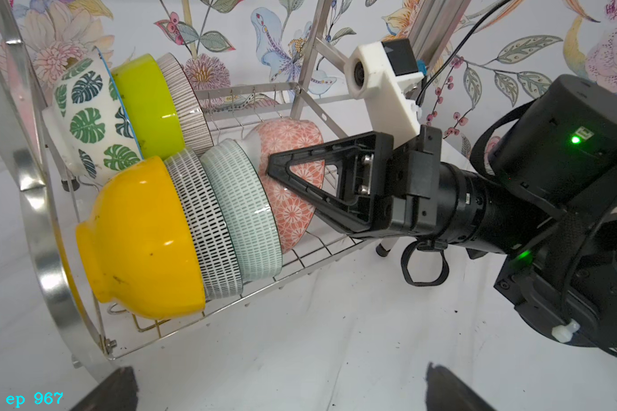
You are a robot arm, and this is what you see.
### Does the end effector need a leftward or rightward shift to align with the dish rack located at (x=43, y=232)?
Left.

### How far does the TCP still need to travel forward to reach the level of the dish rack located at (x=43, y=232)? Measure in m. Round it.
About 0.07 metres.

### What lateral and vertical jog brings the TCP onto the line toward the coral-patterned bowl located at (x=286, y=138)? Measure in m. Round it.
0.01 metres to the right, 0.03 metres up.

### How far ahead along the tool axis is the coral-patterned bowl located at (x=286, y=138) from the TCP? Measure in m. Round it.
About 0.17 metres.

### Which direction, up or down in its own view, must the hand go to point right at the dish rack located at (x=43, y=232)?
Up.

